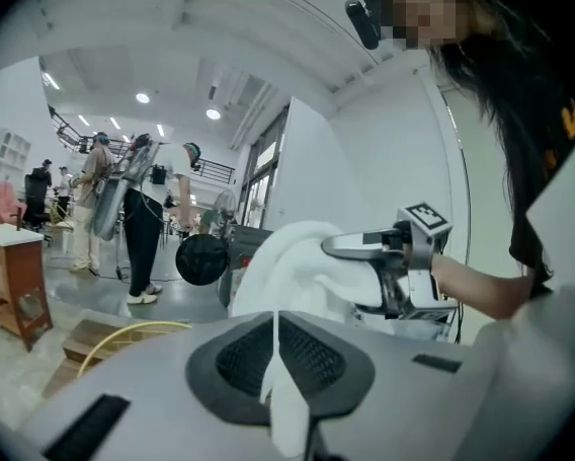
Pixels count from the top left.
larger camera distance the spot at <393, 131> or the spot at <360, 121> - the spot at <360, 121>
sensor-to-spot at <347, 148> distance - 1.40 meters
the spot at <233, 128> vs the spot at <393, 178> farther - the spot at <233, 128>
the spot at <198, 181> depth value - 5.70 meters
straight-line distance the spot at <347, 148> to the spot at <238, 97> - 5.03 meters
